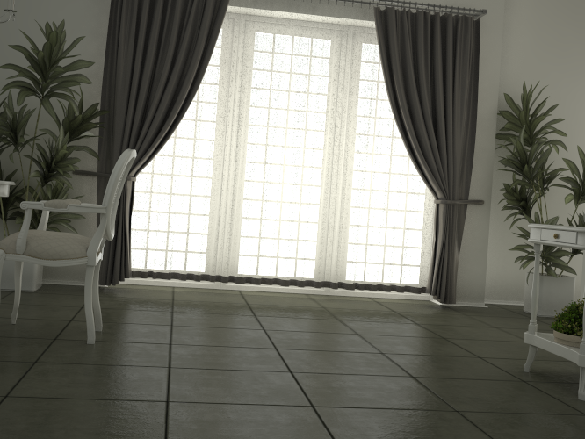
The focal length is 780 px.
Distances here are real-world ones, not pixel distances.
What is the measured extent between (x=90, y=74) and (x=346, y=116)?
223 cm

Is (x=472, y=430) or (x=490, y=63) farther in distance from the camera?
(x=490, y=63)

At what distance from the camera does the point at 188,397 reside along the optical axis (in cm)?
319

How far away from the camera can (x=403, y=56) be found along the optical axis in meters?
6.73

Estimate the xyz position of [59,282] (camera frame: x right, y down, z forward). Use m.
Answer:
(-1.97, 0.53, 6.57)

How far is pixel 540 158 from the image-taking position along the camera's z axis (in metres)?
6.76

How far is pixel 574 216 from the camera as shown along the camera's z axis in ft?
24.8

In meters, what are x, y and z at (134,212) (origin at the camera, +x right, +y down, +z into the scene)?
(-1.34, -0.07, 6.61)

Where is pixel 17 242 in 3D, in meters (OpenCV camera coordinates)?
(-1.42, 0.12, 4.00)

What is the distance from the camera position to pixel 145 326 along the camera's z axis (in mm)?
4812

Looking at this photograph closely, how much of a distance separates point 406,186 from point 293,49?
5.19 feet

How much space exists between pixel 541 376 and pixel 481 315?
2367 mm

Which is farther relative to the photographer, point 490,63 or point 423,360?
point 490,63

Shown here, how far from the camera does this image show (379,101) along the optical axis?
22.5 ft

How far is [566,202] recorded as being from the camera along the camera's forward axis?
7.23 m

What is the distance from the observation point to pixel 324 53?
680 centimetres

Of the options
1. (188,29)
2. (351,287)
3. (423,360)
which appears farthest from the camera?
(351,287)

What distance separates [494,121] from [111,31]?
349 cm

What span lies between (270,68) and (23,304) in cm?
286

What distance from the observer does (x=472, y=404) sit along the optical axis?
342 cm

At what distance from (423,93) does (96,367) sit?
4.10 meters

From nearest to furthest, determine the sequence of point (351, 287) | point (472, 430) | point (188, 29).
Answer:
point (472, 430) < point (188, 29) < point (351, 287)

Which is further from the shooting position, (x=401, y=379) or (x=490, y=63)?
(x=490, y=63)
